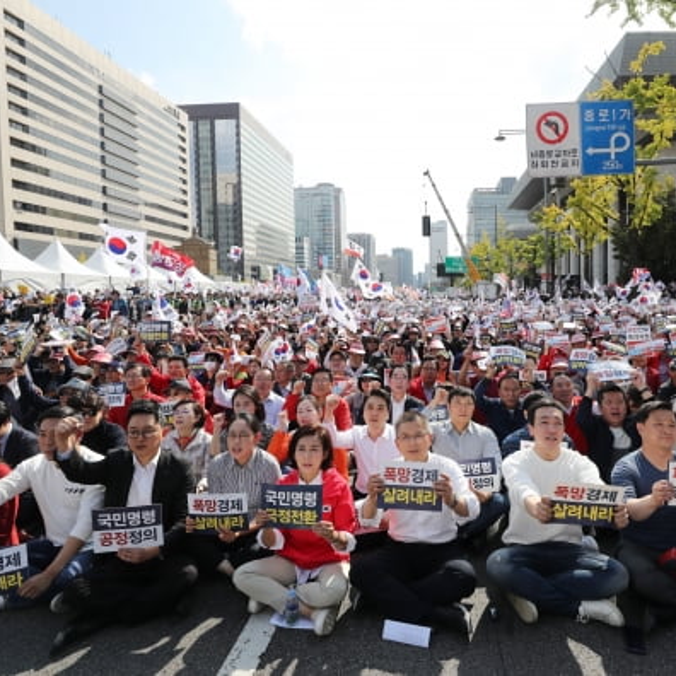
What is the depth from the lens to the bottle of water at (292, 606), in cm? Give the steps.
Edges: (289, 589), (292, 624)
Real size across the line of sight ~ 24.0 cm
Apparent size = sqrt((292 - 289)**2 + (624 - 589)**2) = 35 px
Focal length ~ 630 px
Distance = focal length * real size / apparent size = 630 * 24.0 / 35 = 432.0 cm
